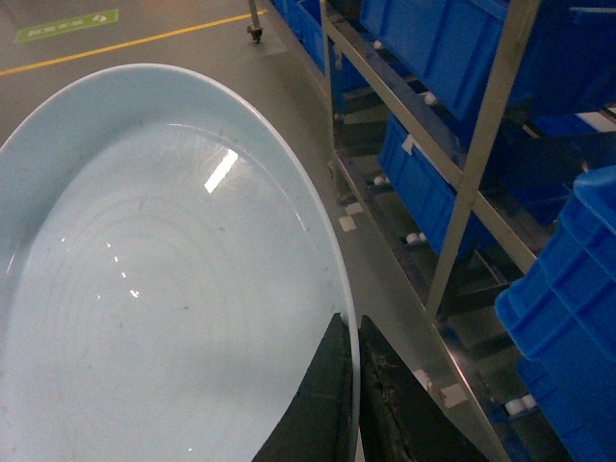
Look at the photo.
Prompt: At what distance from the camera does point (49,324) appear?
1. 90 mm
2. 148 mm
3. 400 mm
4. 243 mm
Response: 2

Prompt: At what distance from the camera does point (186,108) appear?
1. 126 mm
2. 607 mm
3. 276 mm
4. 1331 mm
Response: 1

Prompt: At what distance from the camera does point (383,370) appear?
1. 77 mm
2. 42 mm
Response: 1

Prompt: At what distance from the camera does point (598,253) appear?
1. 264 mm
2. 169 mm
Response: 1

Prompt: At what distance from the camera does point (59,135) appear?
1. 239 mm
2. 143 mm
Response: 2

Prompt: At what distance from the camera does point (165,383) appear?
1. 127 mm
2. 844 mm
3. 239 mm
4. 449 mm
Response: 1

